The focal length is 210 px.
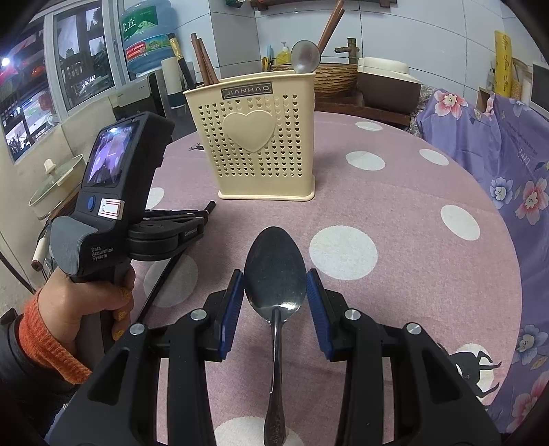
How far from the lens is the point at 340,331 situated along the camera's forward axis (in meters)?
0.071

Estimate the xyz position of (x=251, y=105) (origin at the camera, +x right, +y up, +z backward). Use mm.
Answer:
(-24, 116, -188)

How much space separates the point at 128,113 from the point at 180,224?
1058 millimetres

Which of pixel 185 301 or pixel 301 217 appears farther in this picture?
pixel 301 217

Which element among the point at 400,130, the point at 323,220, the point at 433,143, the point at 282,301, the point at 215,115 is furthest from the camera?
the point at 433,143

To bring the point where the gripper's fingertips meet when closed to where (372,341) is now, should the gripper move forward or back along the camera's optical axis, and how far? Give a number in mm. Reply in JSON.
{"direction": "back", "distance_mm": 70}

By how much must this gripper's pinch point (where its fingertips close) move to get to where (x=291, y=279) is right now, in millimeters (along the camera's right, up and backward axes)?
(9, 1, 5)

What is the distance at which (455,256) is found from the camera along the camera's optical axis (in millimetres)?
173

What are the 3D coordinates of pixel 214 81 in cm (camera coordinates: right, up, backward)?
(-7.8, 17.8, -21.9)

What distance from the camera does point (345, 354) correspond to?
62mm

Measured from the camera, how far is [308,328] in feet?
0.502

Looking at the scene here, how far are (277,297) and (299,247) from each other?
0.099 metres

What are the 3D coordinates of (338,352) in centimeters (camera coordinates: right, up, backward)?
(2.2, -4.6, -6.2)

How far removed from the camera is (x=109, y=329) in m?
0.108

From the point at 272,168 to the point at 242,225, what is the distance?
7.6 cm

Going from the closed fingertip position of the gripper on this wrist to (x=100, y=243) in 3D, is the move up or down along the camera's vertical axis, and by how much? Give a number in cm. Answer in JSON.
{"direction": "up", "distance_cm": 2.5}

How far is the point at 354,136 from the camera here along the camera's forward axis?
405 millimetres

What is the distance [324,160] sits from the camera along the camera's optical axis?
338mm

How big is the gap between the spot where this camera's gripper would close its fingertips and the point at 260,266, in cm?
1.3

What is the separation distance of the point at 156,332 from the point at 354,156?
0.367 m

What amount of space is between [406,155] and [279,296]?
375mm

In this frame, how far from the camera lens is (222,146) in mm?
230

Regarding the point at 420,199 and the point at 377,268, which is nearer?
the point at 377,268

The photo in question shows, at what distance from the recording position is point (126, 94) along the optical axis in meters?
0.666

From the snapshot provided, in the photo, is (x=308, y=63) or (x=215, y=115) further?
(x=215, y=115)

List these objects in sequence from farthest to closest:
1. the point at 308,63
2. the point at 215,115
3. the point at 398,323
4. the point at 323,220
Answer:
the point at 323,220, the point at 215,115, the point at 308,63, the point at 398,323
